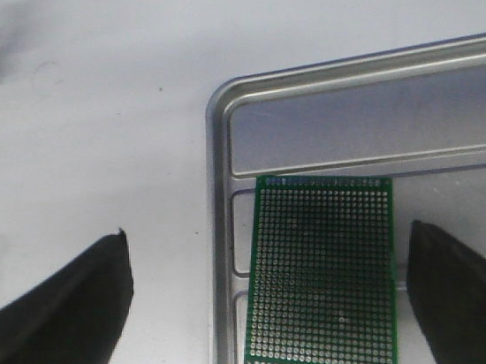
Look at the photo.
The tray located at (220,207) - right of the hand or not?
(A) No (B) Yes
A
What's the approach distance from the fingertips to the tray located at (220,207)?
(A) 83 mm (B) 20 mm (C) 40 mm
A
